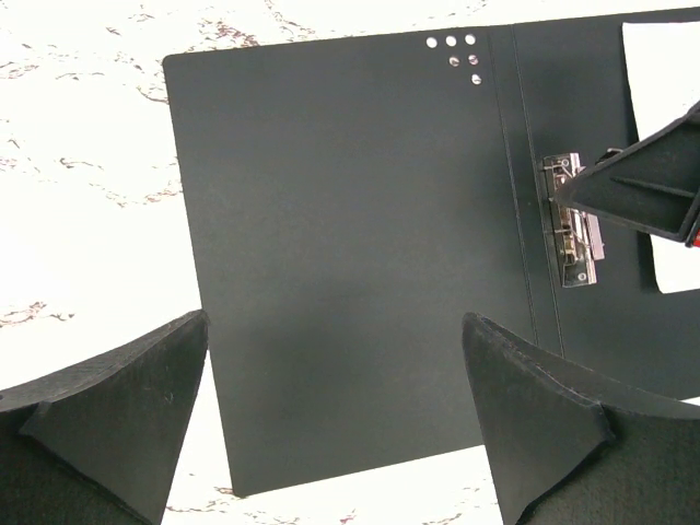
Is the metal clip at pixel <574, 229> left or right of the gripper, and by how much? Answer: Right: 17.3 centimeters
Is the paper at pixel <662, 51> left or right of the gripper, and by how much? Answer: Right: 25.0 centimeters
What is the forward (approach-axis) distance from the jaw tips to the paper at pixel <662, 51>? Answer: 26.4 centimeters
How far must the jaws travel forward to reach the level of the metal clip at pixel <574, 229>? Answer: 14.6 centimeters
